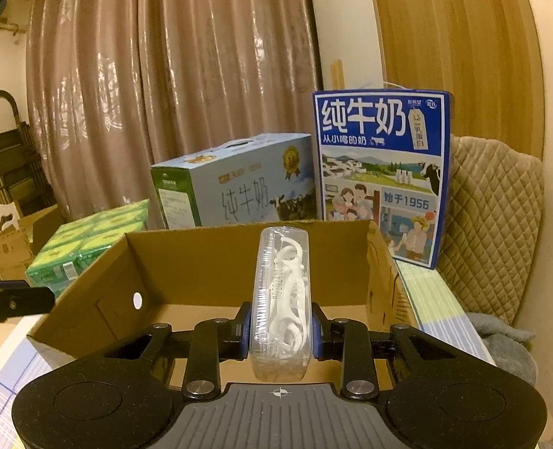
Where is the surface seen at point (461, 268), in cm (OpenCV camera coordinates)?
(40.6, 9.0, 49.5)

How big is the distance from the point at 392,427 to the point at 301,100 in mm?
1353

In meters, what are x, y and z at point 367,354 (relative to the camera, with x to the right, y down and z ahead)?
(0.026, 0.037, 0.069)

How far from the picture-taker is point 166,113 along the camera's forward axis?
3.935 ft

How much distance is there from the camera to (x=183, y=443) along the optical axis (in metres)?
0.04

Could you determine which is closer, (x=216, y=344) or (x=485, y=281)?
(x=216, y=344)

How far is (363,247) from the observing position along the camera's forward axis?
0.30 m

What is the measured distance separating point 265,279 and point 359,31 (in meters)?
0.63

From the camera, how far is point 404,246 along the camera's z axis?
41.2cm

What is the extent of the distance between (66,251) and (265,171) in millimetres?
393

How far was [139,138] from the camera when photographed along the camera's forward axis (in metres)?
1.27

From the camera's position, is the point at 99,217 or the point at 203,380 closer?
the point at 203,380

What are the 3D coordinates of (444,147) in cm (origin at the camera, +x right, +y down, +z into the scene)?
(22.9, -11.0, 31.1)

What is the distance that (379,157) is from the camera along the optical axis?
0.39 metres

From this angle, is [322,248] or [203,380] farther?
[322,248]

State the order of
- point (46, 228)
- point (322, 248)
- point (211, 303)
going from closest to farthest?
point (322, 248), point (211, 303), point (46, 228)

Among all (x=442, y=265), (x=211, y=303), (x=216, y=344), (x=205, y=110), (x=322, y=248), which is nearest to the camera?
(x=216, y=344)

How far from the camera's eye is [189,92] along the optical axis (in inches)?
46.98

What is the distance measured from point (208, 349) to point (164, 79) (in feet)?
4.68

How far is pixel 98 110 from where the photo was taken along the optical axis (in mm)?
1198

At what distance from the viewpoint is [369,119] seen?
37.2cm

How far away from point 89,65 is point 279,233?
1.68m

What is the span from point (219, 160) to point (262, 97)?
3.117ft
